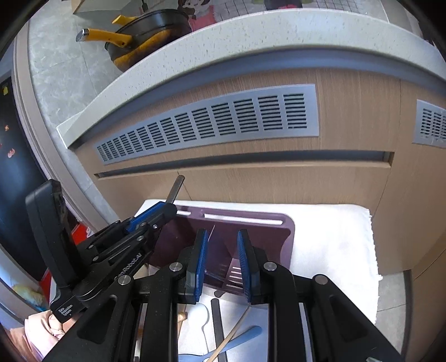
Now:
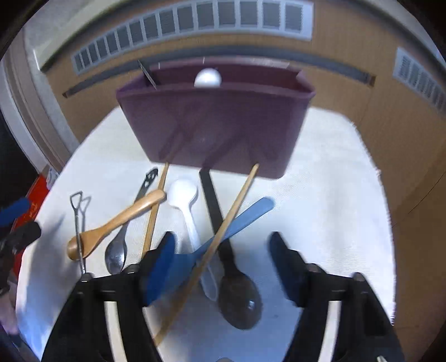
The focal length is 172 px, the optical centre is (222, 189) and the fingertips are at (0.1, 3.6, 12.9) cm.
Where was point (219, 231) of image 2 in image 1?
[220, 346]
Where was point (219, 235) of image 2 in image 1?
[219, 348]
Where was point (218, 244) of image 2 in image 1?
[218, 354]
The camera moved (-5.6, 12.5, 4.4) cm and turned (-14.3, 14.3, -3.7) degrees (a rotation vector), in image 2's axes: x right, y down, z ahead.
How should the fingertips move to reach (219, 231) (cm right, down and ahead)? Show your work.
Same point in image 1: (220, 346)
Lens distortion: too large to triangulate
Estimated depth: about 14.5 cm
Right of the camera = (x - centre x) * depth / focal length = (219 - 222) * 14.5 / 172 = -0.3 cm
Down from the camera = (y - centre y) * depth / focal length = (231 - 189) * 14.5 / 172 = 3.5 cm
From the fingertips = (right, down, depth) - fingertips = (-0.3, 3.5, 14.5) - (0.1, 3.6, 12.9) = (-0.4, -0.1, 1.6) cm
Would the fingertips close on that exact spot? no
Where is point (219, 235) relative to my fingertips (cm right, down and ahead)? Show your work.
Same point in image 1: (219, 348)
Lens distortion: too large to triangulate
Estimated depth: about 14.3 cm
Right of the camera: about -0.2 cm
Down from the camera: about 4.0 cm
From the fingertips = (right, down, depth) - fingertips = (-0.2, 4.0, 14.3) - (0.1, 3.6, 12.9) = (-0.3, 0.4, 1.4) cm
Would the fingertips close on that exact spot? maybe
